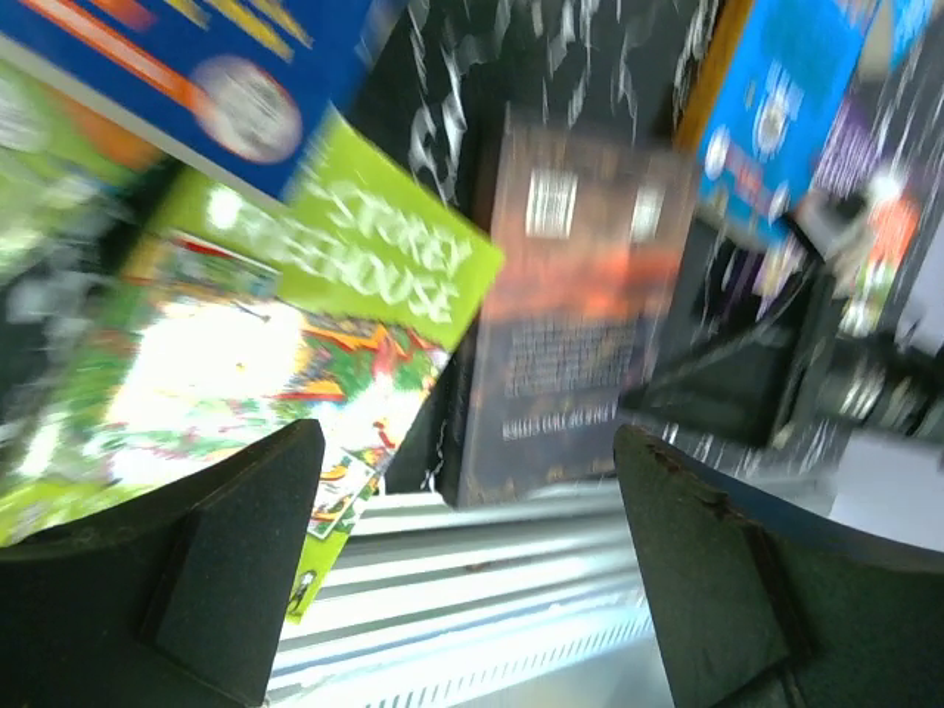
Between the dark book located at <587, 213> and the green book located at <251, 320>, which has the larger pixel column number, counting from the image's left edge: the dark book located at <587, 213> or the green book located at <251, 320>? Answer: The dark book
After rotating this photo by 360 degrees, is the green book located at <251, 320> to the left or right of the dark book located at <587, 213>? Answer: Left
